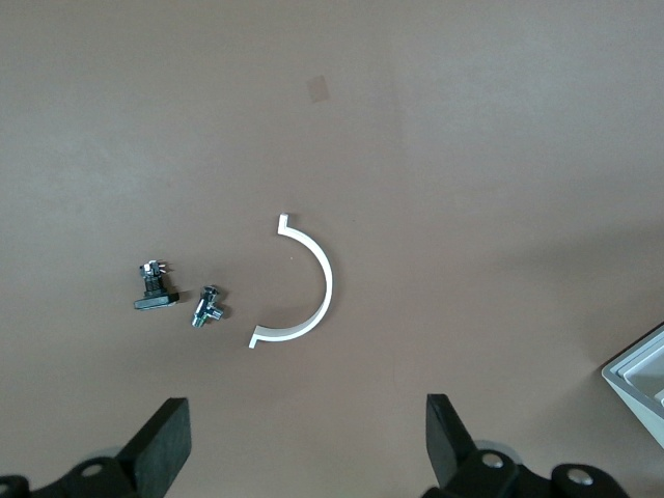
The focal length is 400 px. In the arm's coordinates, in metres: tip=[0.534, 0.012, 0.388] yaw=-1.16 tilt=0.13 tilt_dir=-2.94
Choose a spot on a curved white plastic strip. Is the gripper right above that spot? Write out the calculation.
Curved white plastic strip: at (268, 334)
Where the gripper would land: (335, 238)
Offset right in the image: about -0.096 m
Offset up in the image: about -0.134 m
Image right, in the arm's axes = (cos(yaw), sin(yaw)) = (cos(-1.16), sin(-1.16)) = (0.399, -0.917)
Image up, in the arm's axes = (-sin(yaw), cos(yaw)) = (0.917, 0.399)
Move = offset right * image right + offset up * image up = -0.096 * (0.399, -0.917) + (-0.134) * (0.917, 0.399) = (-0.161, 0.035) m
New position = tip + move = (0.534, 0.012) + (-0.161, 0.035) = (0.373, 0.047) m
Length of the move = sqrt((-0.161)^2 + 0.035^2) = 0.165 m
Lined up (within 0.02 m)? 0.165 >= 0.02, so no
